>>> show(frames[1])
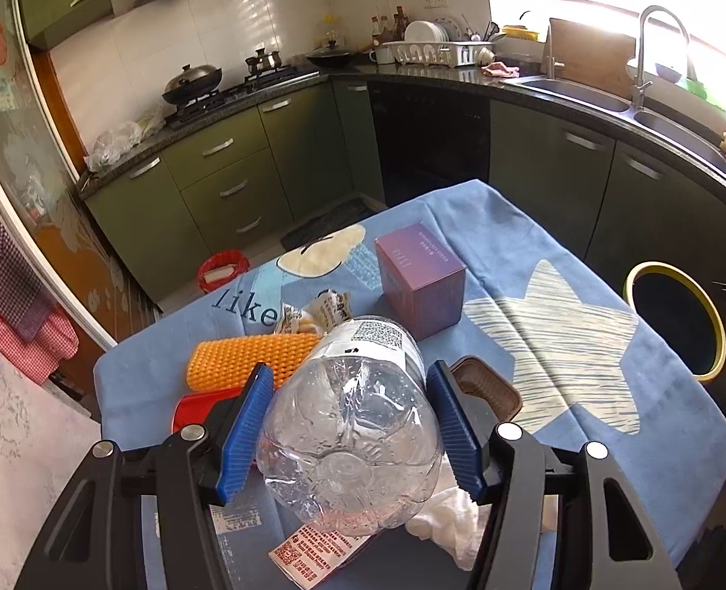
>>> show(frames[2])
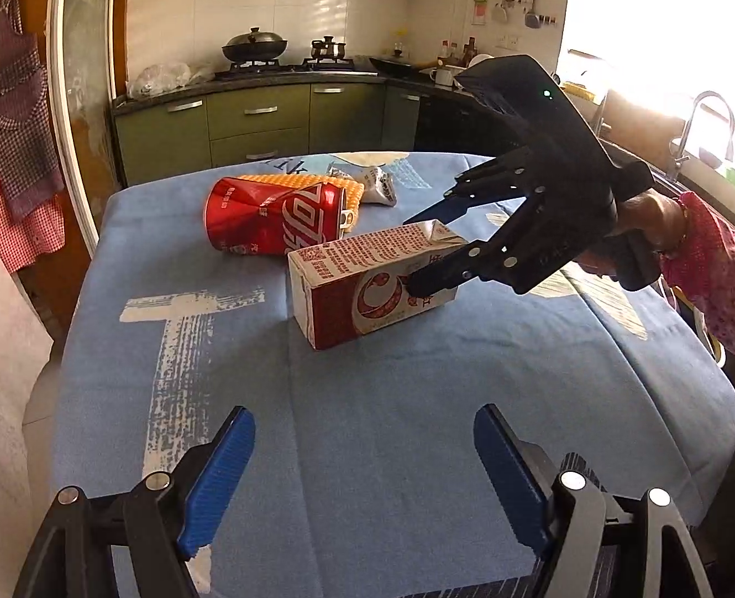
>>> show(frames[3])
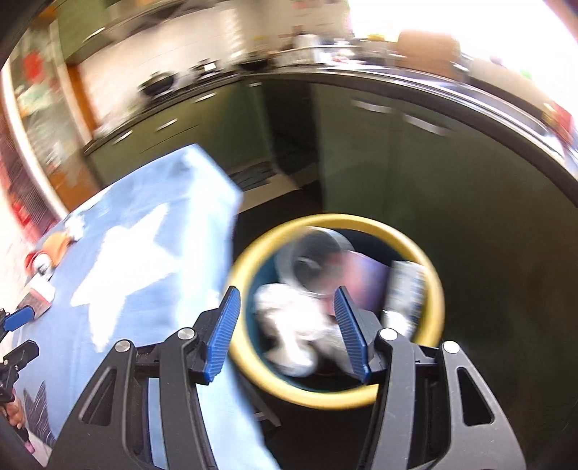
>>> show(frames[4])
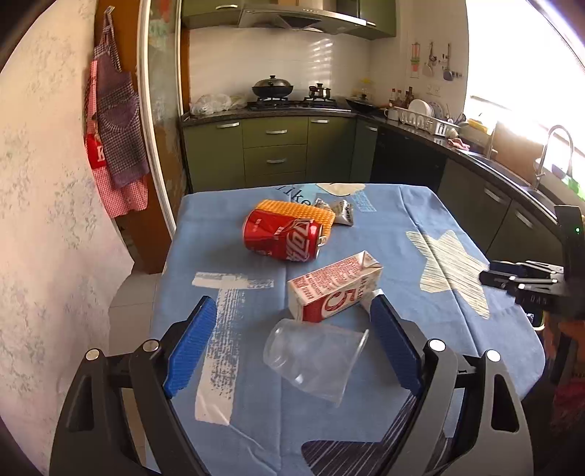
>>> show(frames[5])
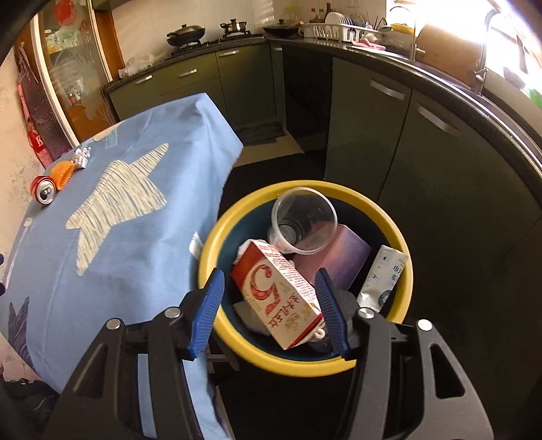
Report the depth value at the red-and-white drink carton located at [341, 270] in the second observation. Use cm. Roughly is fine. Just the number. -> 18
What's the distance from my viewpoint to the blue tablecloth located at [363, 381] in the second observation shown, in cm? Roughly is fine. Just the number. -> 19
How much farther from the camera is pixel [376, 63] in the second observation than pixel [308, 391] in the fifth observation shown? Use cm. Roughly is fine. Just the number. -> 103
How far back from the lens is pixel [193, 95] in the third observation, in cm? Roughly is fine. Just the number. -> 117
